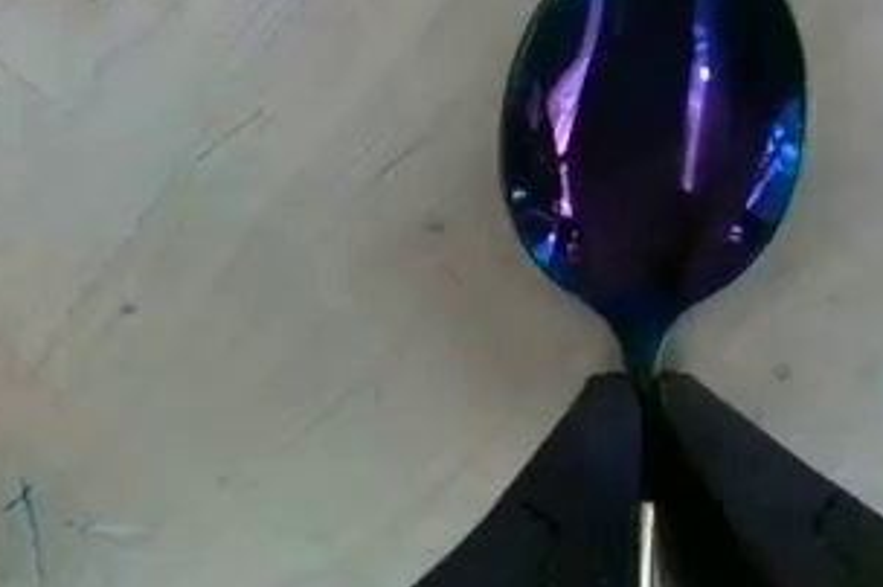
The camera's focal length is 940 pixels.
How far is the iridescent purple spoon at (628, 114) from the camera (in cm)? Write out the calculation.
Physical size ~ 3.2 cm
Endpoints: (527, 33), (774, 232)
Apparent size = sqrt((774 - 527)**2 + (232 - 33)**2) = 317 px
Depth = focal length * physical size / apparent size = 940 * 3.2 / 317 = 9.5 cm
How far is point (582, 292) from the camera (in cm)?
9.8
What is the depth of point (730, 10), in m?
0.092
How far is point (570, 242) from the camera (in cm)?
9.7
